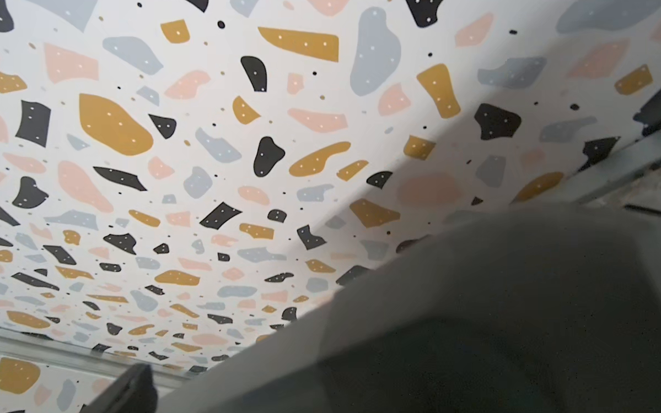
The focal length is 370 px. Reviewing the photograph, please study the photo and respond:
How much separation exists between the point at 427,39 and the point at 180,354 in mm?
715

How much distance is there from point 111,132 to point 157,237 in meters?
0.16

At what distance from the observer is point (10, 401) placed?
25.70 inches

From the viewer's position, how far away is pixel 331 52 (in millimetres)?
259

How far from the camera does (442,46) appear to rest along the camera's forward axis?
0.25m

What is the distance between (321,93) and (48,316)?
24.52 inches

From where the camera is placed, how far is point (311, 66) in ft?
0.88

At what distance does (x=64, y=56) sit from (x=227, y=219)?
0.686 feet

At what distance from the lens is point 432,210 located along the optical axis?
1.277 feet

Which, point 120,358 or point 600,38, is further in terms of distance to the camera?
point 120,358

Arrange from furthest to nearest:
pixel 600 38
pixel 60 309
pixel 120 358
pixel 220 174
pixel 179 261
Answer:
pixel 120 358 > pixel 60 309 > pixel 179 261 > pixel 220 174 > pixel 600 38

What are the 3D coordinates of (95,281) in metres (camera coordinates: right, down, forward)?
(-0.336, 0.097, 0.531)

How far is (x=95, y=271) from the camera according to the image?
0.51 m

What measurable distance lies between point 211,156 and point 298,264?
0.19 metres

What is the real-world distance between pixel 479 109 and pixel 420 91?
0.05 m

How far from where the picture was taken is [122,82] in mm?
285

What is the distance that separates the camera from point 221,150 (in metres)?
0.34

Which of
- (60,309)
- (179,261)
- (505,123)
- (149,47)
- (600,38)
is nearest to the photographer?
(600,38)

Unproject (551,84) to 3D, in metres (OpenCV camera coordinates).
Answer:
(0.160, -0.083, 0.265)

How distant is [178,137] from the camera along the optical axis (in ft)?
1.07

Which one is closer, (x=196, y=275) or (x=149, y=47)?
(x=149, y=47)

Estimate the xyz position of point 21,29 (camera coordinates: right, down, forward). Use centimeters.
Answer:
(-22.4, -12.0, 25.3)

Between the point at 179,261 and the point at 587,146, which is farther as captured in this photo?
the point at 179,261
